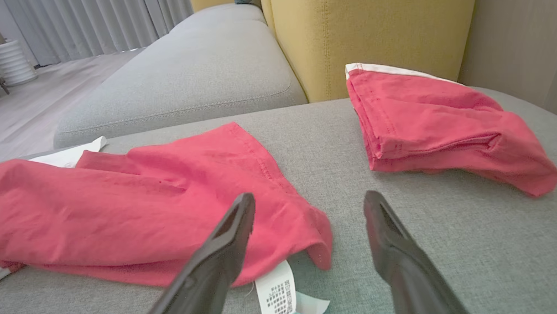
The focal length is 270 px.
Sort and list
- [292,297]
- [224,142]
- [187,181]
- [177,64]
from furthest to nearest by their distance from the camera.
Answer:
[177,64] → [224,142] → [187,181] → [292,297]

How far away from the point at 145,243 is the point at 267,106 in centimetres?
45.0

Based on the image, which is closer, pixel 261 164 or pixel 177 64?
pixel 261 164

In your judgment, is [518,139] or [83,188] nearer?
[518,139]

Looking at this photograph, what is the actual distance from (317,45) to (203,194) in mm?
403

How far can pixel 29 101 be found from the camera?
7.233 feet

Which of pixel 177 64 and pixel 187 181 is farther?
pixel 177 64

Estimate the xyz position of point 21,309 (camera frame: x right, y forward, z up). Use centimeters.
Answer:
(-17.3, 18.2, -10.2)

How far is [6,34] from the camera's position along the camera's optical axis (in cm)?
302.4

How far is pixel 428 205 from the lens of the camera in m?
0.20

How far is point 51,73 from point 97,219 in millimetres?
3696

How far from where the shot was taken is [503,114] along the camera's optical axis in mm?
236

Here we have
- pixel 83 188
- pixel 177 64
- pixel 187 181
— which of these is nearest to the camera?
pixel 83 188

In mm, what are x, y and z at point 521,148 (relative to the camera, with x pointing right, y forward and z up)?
(171, 174, 7)

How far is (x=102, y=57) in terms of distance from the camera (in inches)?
132.38

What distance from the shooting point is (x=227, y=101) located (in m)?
0.59

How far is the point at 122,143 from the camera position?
0.39 metres

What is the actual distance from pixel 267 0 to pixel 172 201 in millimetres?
1559

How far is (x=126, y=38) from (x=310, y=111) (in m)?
3.82

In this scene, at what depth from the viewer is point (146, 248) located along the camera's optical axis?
0.18m

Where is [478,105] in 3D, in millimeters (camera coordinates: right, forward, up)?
(205, 263, 54)

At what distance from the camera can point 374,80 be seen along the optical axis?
29.2cm

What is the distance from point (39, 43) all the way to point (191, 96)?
3995mm
